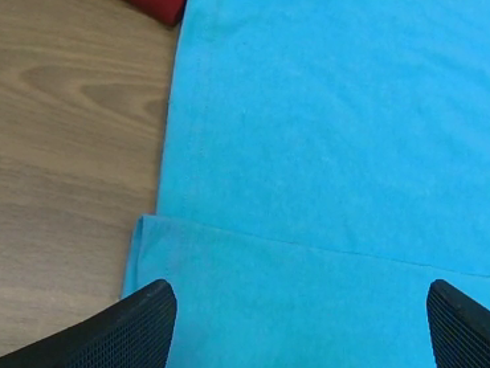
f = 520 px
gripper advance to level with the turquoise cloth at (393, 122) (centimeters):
15
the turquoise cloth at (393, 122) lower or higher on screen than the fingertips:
higher
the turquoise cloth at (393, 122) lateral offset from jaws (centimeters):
5 to the right
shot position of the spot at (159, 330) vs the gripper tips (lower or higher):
lower
